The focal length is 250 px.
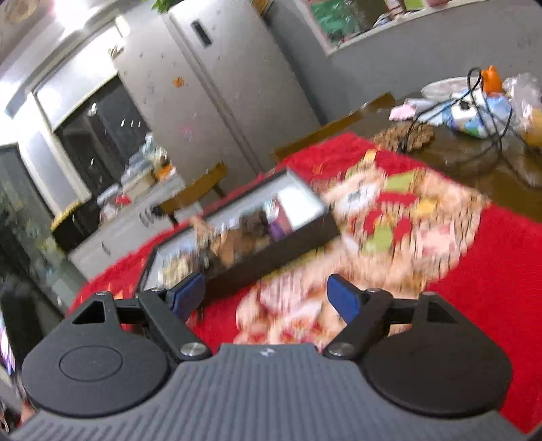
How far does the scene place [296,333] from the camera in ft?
0.683

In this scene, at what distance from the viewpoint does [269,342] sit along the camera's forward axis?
0.704 ft

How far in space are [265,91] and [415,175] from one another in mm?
1343

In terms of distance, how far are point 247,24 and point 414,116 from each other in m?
1.291

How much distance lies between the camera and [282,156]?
0.762 metres

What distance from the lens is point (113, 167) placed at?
2093mm

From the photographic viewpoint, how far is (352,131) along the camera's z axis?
0.644 metres

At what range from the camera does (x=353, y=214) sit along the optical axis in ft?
1.027

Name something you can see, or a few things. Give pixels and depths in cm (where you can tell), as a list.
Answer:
- box [271, 250]: 28.3 cm
- cork trivet [401, 133]

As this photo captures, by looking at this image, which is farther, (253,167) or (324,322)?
(253,167)

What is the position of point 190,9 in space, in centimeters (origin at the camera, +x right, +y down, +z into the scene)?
(-48.0, -127.5, 112.2)

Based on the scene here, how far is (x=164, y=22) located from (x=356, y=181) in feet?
5.099

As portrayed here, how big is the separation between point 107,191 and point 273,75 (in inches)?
69.96

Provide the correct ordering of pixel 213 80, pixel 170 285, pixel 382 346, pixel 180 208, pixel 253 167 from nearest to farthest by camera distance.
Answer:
pixel 382 346 < pixel 170 285 < pixel 180 208 < pixel 213 80 < pixel 253 167

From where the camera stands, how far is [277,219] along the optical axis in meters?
0.394

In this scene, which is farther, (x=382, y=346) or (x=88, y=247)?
(x=88, y=247)

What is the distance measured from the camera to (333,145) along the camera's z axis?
1.797 ft

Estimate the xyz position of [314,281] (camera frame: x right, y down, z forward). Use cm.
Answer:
(4.8, 6.8, 25.4)
